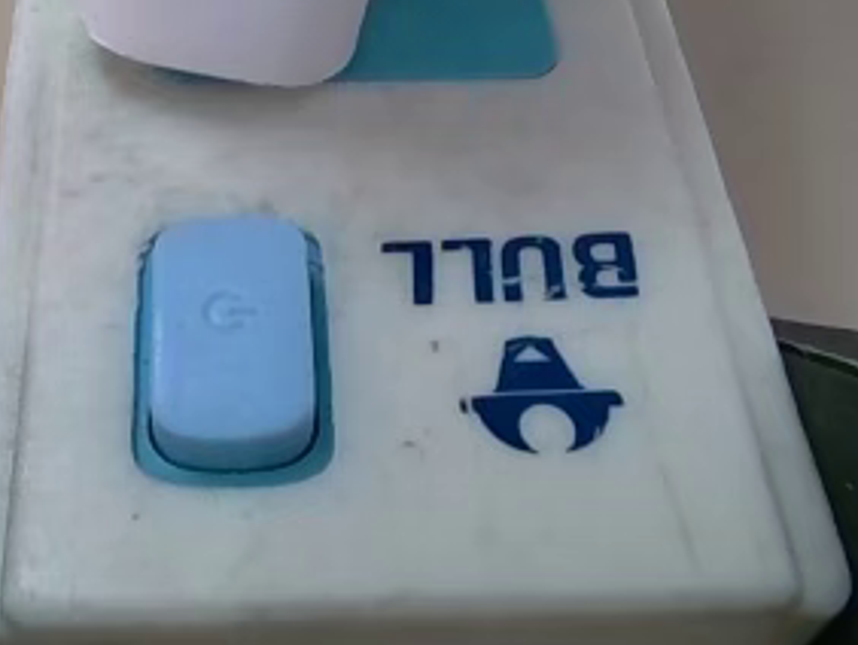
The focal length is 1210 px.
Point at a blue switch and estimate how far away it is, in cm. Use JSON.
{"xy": [229, 360], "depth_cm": 7.8}
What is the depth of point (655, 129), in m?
0.094
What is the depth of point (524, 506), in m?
0.075
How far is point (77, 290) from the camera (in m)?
0.084
